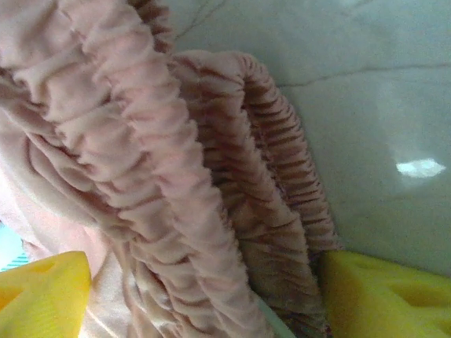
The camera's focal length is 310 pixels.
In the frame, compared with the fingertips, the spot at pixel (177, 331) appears lower.
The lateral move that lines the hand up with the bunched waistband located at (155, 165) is 11 mm to the left.
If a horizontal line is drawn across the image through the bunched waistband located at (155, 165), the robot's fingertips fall below it.
